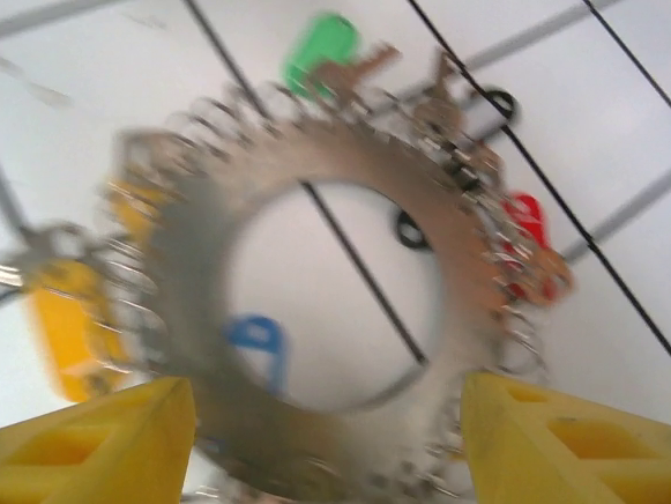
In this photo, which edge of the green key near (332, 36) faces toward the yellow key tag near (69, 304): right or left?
left
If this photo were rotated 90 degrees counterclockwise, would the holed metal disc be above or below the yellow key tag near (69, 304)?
above
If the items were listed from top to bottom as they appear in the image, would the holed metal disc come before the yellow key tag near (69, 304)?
no
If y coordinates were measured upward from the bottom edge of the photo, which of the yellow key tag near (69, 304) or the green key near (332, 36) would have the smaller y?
the yellow key tag
